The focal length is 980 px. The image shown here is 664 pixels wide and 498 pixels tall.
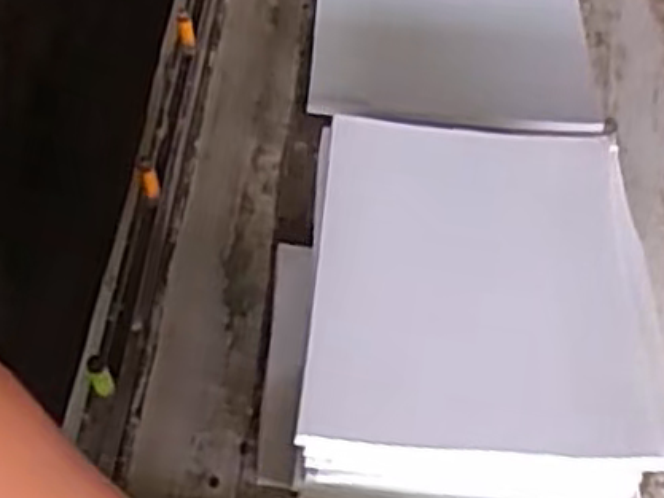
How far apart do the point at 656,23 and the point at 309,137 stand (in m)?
0.388

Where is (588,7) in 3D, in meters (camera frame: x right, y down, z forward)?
(0.259, -0.245, 0.992)

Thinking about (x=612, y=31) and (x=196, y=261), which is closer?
(x=196, y=261)

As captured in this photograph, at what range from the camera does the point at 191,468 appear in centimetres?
70.6

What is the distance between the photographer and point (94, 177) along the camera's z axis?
164.0 centimetres

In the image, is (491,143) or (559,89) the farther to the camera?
(559,89)

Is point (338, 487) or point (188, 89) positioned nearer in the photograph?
point (338, 487)

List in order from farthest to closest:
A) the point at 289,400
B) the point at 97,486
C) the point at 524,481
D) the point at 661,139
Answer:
the point at 661,139 → the point at 289,400 → the point at 524,481 → the point at 97,486

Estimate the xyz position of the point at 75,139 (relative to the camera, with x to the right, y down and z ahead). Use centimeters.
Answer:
(-42.8, -18.3, 162.9)

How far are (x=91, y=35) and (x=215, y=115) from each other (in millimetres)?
837

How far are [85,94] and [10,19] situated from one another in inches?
6.94

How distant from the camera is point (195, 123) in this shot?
88.7cm

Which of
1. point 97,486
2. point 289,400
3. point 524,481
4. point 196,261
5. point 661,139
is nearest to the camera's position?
point 97,486

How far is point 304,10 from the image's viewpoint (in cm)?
99.0

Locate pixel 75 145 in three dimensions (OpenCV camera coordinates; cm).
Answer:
(-42.8, -17.3, 162.9)

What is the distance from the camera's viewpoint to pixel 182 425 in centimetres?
72.9

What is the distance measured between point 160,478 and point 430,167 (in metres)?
0.299

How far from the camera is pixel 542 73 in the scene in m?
0.942

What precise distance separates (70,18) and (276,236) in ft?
3.252

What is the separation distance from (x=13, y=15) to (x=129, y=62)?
0.675 feet

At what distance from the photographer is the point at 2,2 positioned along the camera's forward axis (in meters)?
1.615

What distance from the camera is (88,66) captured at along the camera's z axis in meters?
1.625

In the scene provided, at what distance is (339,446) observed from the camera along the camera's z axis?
1.967ft
